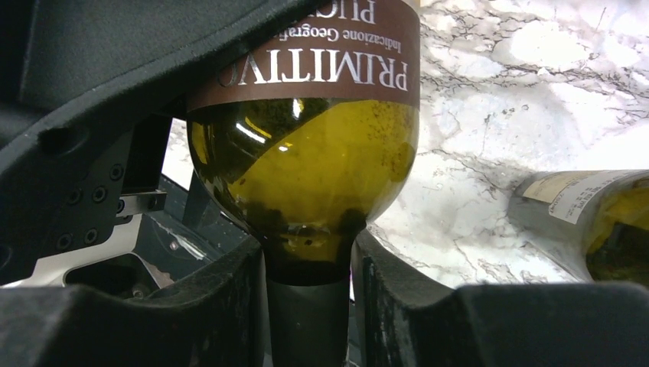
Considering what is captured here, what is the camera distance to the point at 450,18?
1.141ft

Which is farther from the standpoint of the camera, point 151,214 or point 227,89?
point 151,214

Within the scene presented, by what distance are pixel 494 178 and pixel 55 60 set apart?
35.5cm

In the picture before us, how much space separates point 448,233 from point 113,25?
346mm

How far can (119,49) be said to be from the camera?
0.230 feet

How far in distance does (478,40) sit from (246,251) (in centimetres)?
34.3

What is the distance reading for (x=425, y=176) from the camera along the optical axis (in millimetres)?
361

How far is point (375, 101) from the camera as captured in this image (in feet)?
0.28

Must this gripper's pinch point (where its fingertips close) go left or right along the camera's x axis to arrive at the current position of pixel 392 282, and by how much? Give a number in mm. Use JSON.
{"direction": "right", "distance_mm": 21}

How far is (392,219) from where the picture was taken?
373mm

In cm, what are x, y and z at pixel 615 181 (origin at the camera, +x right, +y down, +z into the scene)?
(14.4, -0.2, 16.4)

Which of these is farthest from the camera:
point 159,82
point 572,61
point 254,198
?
point 572,61

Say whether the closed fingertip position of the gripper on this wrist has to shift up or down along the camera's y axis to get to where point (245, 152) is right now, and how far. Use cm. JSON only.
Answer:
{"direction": "up", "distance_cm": 2.7}

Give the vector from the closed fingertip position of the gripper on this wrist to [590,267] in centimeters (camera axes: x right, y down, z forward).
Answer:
(13.5, 2.2, 1.2)

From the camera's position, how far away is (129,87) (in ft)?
0.22

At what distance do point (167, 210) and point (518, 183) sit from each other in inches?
17.50

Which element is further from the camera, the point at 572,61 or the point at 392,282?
the point at 572,61

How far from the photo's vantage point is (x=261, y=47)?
0.08 metres

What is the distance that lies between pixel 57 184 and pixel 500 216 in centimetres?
35.9

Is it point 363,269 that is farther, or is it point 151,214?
point 151,214

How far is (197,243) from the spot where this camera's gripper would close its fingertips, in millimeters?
357

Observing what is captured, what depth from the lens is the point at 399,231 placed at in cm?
37.1

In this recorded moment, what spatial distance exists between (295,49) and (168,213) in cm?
45.4

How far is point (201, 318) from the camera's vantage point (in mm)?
58

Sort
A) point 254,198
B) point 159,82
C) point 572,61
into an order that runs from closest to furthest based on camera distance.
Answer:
1. point 159,82
2. point 254,198
3. point 572,61

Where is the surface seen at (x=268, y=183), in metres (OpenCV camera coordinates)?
(-0.015, 0.000, 0.089)

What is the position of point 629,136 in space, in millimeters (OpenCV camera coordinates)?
(280, -45, 304)
